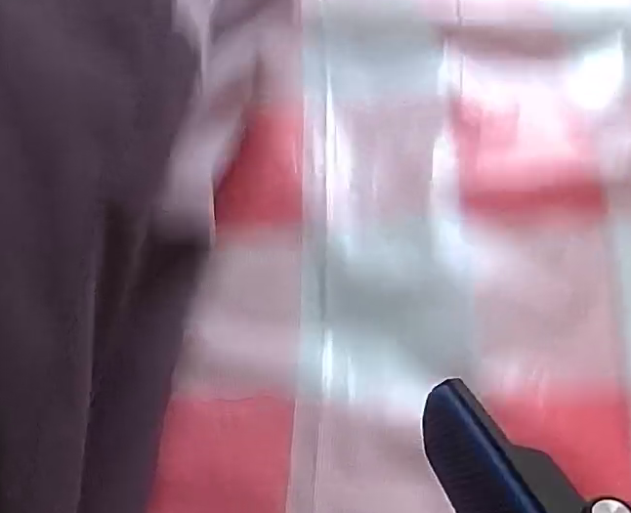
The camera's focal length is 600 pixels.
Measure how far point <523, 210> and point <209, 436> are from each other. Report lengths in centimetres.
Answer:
Approximately 11.7 centimetres.
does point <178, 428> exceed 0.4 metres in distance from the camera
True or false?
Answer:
False
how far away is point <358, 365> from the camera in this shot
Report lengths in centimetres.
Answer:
About 16.9 centimetres.
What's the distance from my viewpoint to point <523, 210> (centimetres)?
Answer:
Estimated at 18.5 centimetres.
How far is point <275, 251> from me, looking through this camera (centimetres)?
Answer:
I'd estimate 18.2 centimetres.
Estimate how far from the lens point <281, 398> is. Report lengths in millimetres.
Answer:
Estimated at 166 millimetres.
